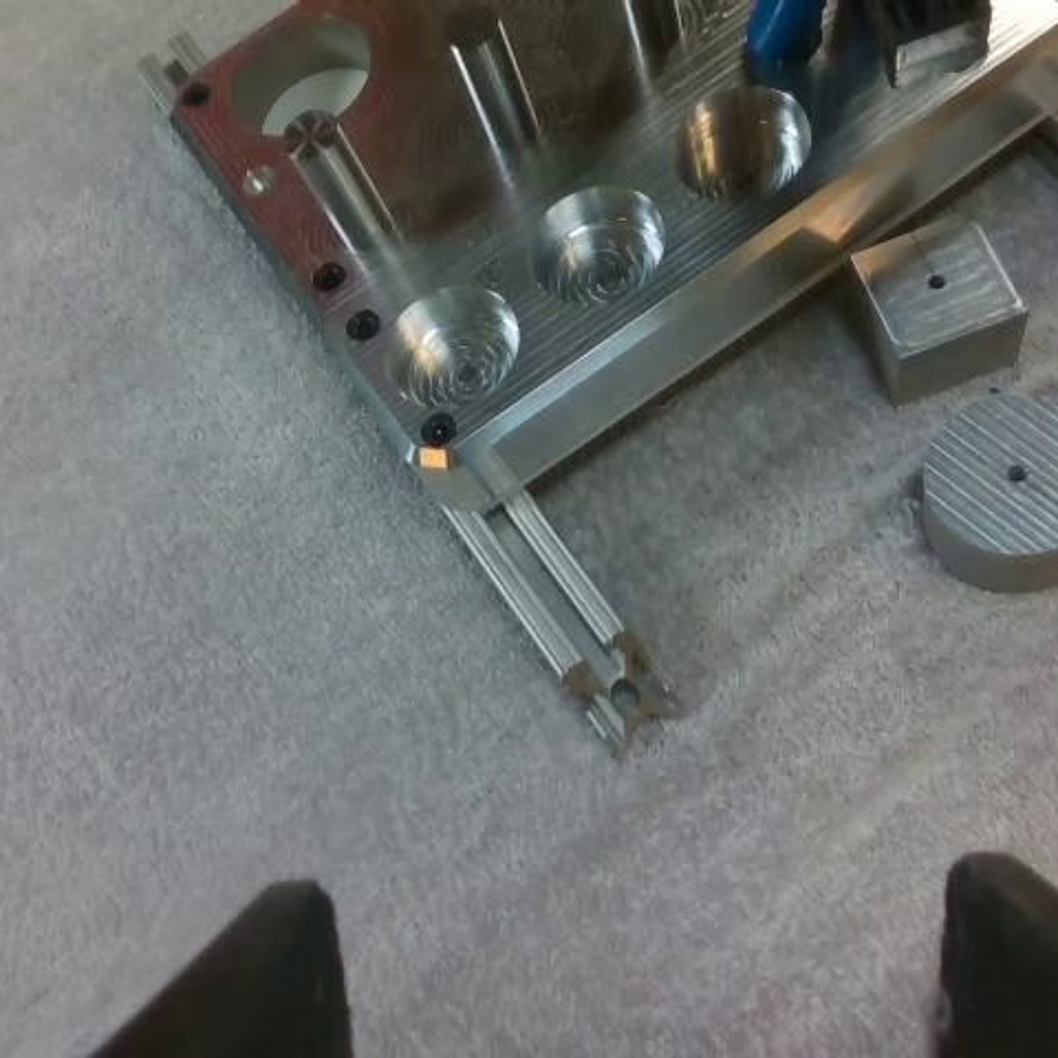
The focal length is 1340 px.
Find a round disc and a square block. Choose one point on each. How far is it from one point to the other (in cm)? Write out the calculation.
Round disc: at (1017, 492), depth ≈ 36.9 cm
Square block: at (935, 309), depth ≈ 39.5 cm
Gap in the image plane ≈ 5.7 cm
Depth gap = 39.5 − 36.9 = 2.6 cm
Distance = √(gap in the image plane² + depth gap²) = √(5.7² + 2.6²) = 6.3 cm
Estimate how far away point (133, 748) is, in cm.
42.9
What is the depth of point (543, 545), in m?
0.40
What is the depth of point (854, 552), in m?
0.40
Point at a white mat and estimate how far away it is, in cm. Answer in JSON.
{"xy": [117, 664], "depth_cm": 44.2}
